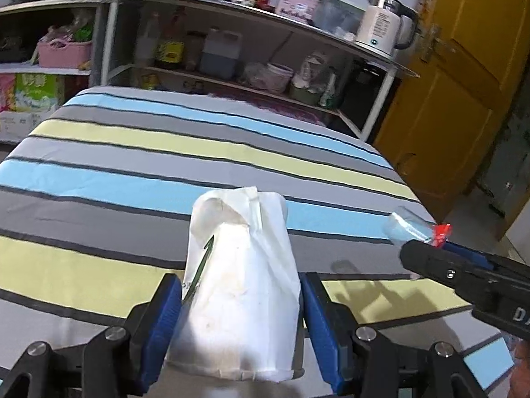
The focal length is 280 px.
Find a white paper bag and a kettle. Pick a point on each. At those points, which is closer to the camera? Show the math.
White paper bag: pixel (236, 327), depth: about 8.9 cm
Kettle: pixel (377, 31), depth: about 73.1 cm
Depths: 8.9 < 73.1
Answer: white paper bag
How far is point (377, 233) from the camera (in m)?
0.29
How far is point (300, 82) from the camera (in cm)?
111.7
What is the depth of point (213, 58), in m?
1.05
